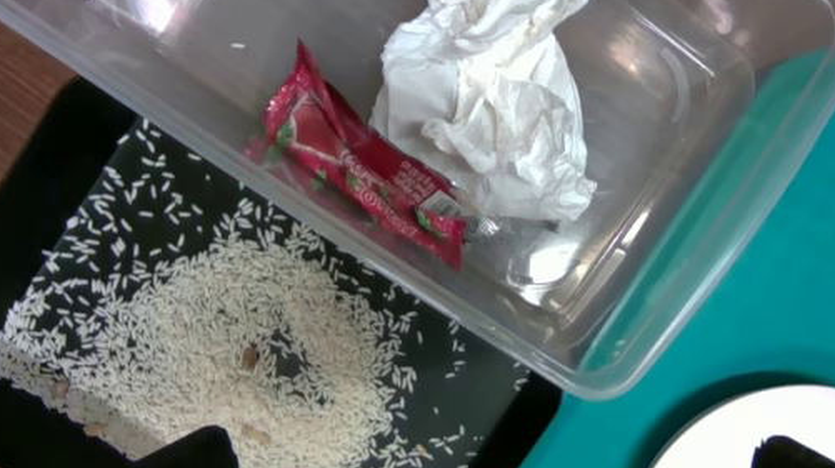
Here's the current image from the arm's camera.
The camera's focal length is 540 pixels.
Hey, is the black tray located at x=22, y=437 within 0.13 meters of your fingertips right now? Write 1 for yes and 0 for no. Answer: 0
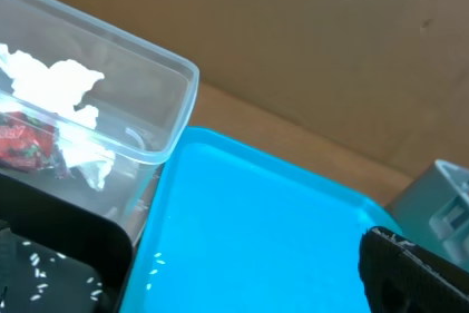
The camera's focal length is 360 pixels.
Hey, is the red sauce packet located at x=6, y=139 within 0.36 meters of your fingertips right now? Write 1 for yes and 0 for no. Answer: 1
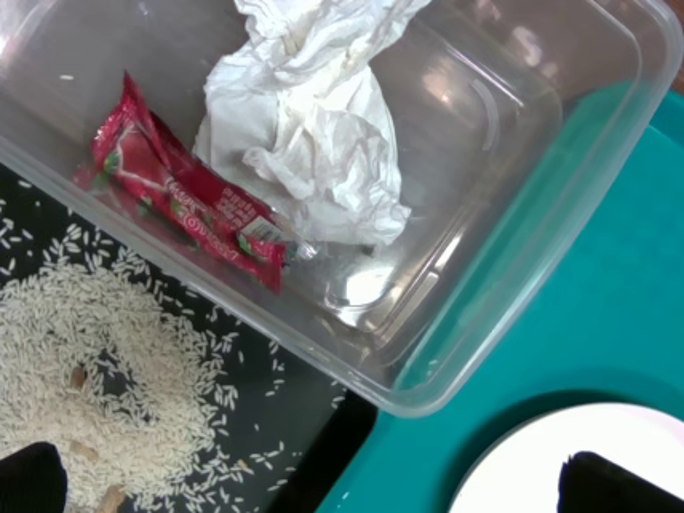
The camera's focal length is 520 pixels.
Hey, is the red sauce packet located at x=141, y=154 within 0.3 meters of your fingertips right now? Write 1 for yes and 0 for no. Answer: 1
